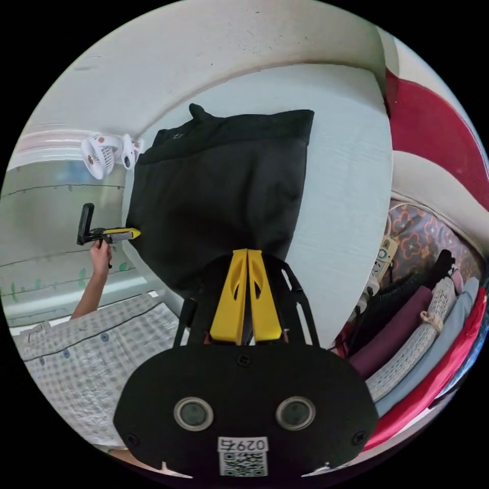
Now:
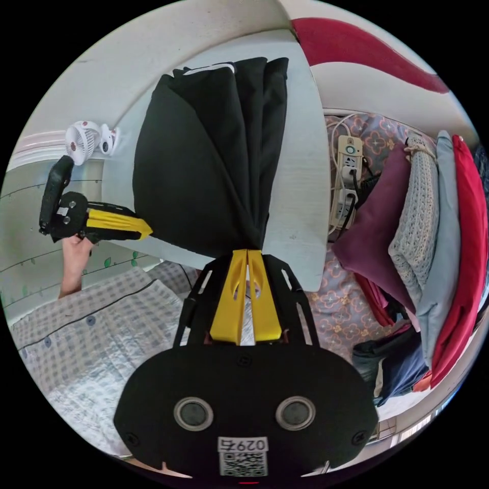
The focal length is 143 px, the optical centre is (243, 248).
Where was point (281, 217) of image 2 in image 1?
hidden
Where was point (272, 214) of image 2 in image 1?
hidden
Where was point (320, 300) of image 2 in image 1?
hidden
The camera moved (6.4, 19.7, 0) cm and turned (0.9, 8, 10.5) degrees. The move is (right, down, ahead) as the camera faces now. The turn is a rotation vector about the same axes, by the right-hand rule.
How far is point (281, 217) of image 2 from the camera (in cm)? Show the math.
In image 1: hidden, so can't triangulate
Depth by eye ≈ 16.5 cm
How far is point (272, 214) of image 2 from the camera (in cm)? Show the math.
In image 1: hidden, so can't triangulate
Depth by eye ≈ 16.9 cm
